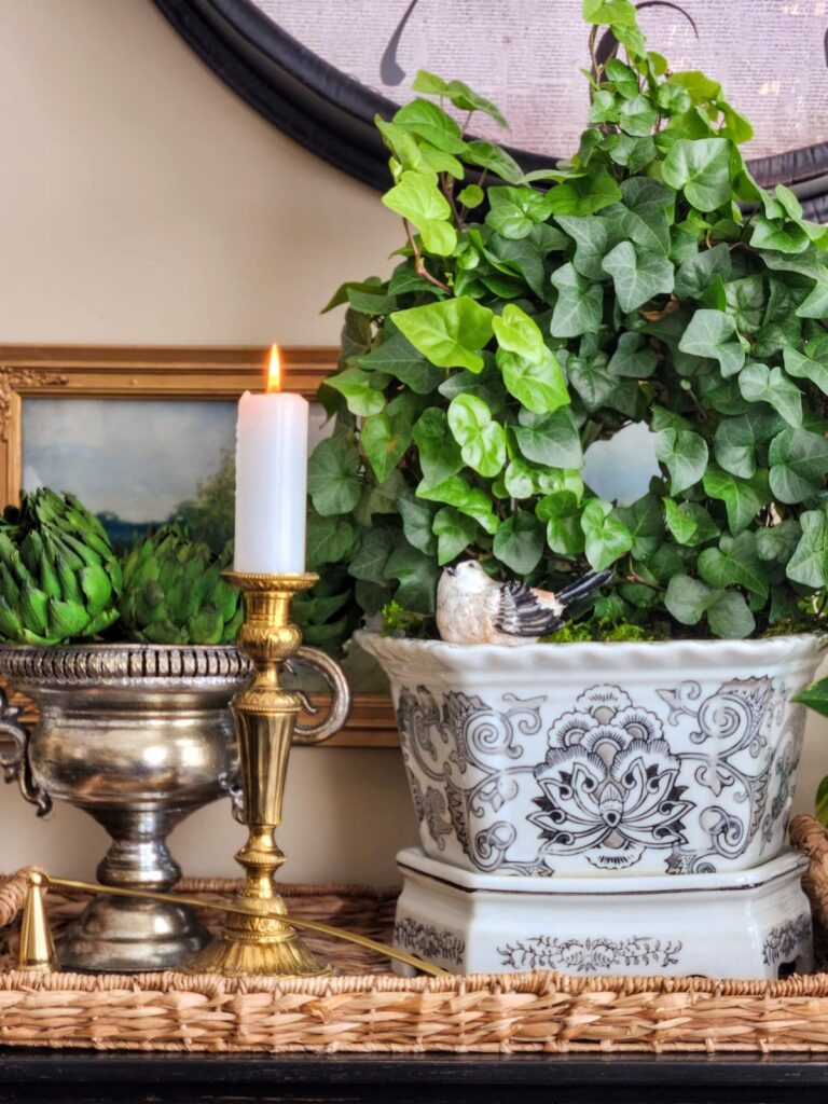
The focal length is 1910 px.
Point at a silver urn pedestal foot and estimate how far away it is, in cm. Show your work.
Location: (134, 916)
Edge pixels: (120, 970), (150, 810)
Size in the image = √((150 - 120)² + (970 - 810)²) = 163 px
True size ≈ 11.0 cm
Depth = focal length × true size / size in the image = 1910 × 11.0 / 163 = 128.9 cm
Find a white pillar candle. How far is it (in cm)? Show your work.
Location: (271, 480)
Edge pixels: (268, 573), (275, 346)
Size in the image = √((275 - 268)² + (573 - 346)²) = 227 px
True size ≈ 14.2 cm
Depth = focal length × true size / size in the image = 1910 × 14.2 / 227 = 119.5 cm
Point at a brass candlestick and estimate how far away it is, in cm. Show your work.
Location: (266, 781)
Edge pixels: (257, 973), (283, 576)
Size in the image = √((283 - 257)² + (973 - 576)²) = 398 px
True size ≈ 25.1 cm
Depth = focal length × true size / size in the image = 1910 × 25.1 / 398 = 120.5 cm
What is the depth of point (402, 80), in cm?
144.9
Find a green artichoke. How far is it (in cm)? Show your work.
Location: (178, 592)
Edge pixels: (129, 552), (234, 639)
Size in the image = √((234 - 129)² + (639 - 552)²) = 136 px
True size ≈ 9.1 cm
Depth = focal length × true size / size in the image = 1910 × 9.1 / 136 = 127.8 cm
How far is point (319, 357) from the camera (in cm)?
147.8
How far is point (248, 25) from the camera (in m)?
1.436
